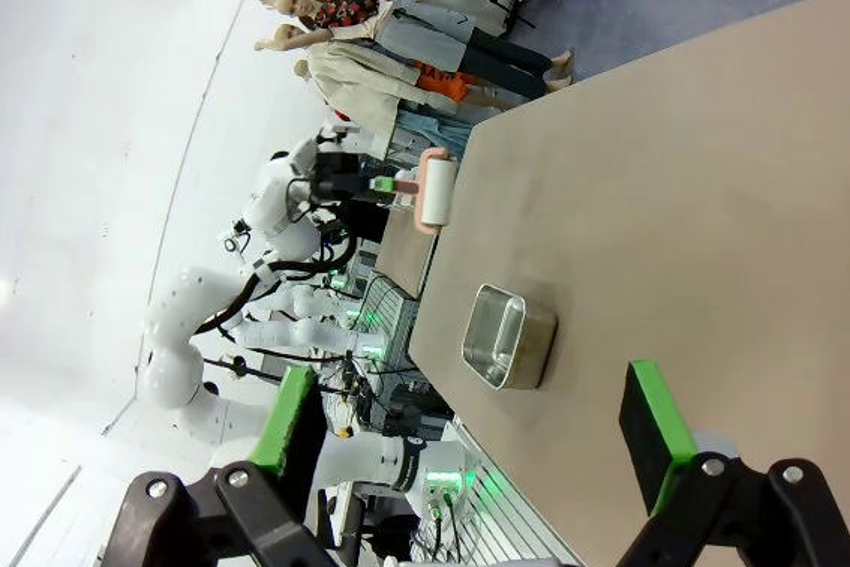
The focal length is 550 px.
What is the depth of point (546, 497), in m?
0.595
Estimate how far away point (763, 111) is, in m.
0.459
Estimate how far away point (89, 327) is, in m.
4.247
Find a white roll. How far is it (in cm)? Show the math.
Position in the image: (441, 171)
Endpoints: (432, 223), (442, 159)
Size in the image = √((442 − 432)² + (223 − 159)²) = 65 px
Real size ≈ 9.9 cm
Distance from the camera = focal length × real size / size in the image = 550 × 9.9 / 65 = 83.8 cm
